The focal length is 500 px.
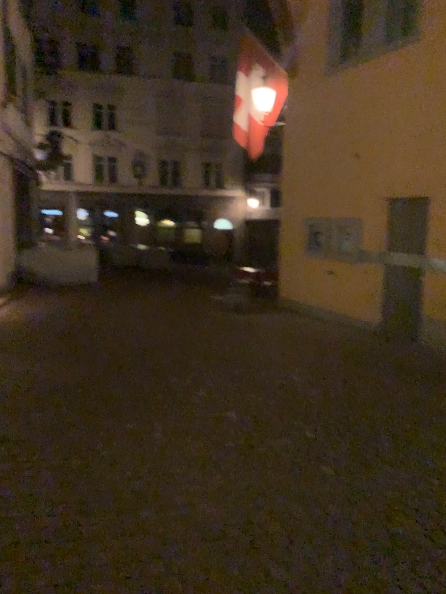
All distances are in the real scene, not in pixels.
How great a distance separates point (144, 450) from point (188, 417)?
683 mm

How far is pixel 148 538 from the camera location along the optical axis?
255 centimetres

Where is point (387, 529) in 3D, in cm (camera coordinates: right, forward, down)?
(89, 267, 128)

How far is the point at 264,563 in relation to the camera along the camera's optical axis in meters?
2.38

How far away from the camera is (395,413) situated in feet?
14.6

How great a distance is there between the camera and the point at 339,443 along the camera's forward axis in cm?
375

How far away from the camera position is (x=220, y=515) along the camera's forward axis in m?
2.76

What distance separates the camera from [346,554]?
2.45m

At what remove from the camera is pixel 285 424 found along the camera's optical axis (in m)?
4.07

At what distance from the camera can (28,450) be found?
347 cm

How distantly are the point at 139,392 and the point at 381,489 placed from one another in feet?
7.97

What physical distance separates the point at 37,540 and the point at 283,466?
1.58 metres

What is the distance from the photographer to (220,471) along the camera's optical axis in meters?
3.26

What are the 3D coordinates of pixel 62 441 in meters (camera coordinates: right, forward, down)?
(-1.16, 3.63, 1.09)

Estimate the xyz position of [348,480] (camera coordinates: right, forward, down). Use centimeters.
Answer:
(81, 319, 121)
